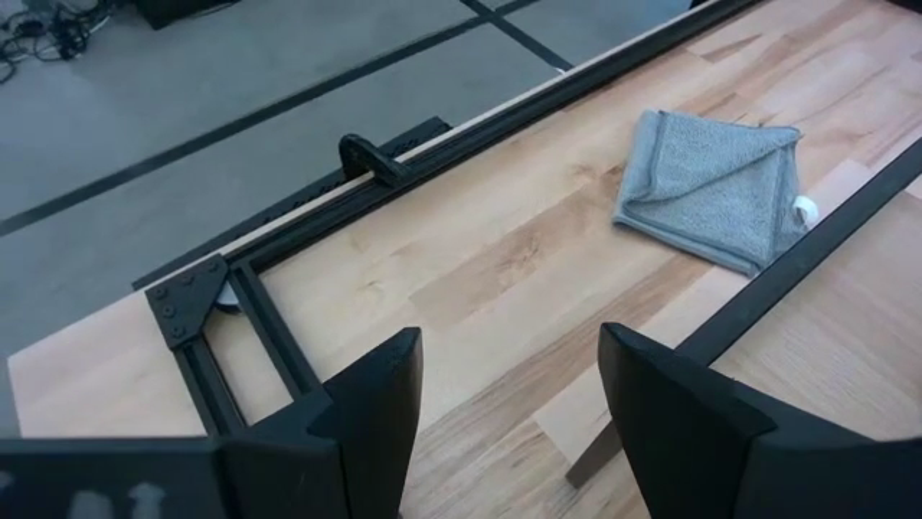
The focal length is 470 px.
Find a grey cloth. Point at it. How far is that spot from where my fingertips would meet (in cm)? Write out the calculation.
Where the fingertips would meet: pixel (509, 345), depth ≈ 11.0 cm
Grey cloth: pixel (709, 185), depth ≈ 42.7 cm
Forward = object depth − fingertip depth = 42.7 − 11.0 = 31.7 cm
Right of the fingertips ≈ 21.4 cm
Down from the fingertips ≈ -9.2 cm
Distance = √(forward² + right² + down²) = √(31.7² + 21.4² + (-9.2)²) = 39.3 cm
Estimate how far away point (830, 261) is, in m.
0.22
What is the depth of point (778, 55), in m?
0.56
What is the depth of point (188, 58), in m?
2.00
